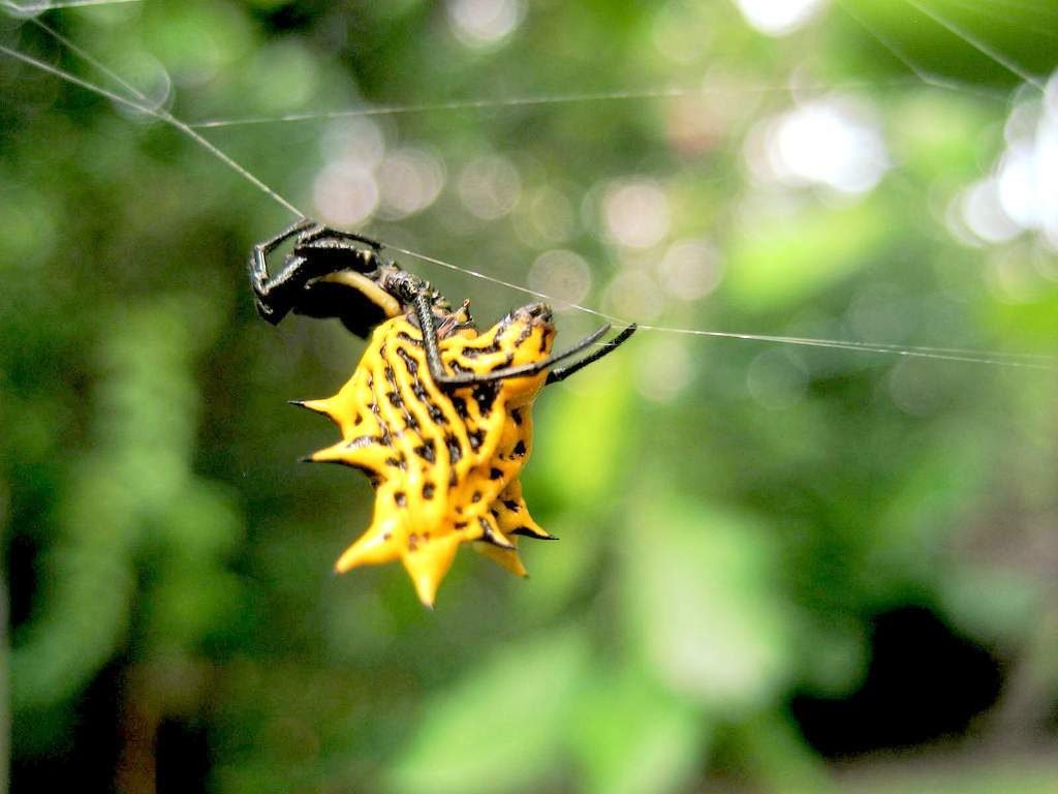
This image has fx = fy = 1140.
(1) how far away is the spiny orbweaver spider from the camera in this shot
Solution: 35 mm
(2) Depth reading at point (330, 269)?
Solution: 40 mm
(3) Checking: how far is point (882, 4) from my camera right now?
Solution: 48 mm
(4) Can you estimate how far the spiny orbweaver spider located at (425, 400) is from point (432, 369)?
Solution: 1 mm
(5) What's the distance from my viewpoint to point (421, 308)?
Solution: 37 mm
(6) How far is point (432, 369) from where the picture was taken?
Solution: 35 mm
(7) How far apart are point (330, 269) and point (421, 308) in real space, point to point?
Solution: 5 mm
